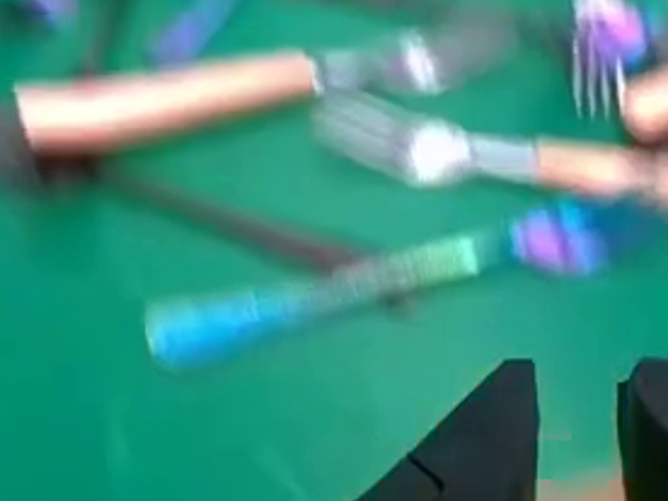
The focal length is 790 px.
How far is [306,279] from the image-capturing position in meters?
0.313

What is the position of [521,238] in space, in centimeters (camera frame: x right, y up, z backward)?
(7.9, 0.5, -32.0)

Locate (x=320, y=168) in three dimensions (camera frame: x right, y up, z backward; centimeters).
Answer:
(-0.4, 3.5, -34.5)

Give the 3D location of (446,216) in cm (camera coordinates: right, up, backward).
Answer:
(4.8, 1.4, -32.8)

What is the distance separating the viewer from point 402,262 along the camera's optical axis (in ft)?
1.031

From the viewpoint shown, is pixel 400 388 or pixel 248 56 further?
pixel 248 56

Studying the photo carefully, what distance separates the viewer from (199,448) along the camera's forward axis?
278 millimetres

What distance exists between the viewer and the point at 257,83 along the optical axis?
36.8 cm

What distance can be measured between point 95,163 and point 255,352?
0.377 ft

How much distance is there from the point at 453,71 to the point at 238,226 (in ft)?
0.429

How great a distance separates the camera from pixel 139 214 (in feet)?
1.102

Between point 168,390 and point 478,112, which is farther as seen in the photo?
point 478,112

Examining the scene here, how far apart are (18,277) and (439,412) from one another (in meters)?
0.166

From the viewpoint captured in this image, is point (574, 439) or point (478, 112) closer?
point (574, 439)

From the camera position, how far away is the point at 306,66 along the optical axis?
0.378 meters

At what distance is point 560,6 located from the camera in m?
0.400

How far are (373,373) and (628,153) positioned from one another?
15.9cm

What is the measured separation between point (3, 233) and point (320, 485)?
16.2cm

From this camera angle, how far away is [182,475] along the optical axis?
274 millimetres

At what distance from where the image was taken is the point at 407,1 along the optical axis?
1.328 feet

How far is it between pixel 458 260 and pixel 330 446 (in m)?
0.091
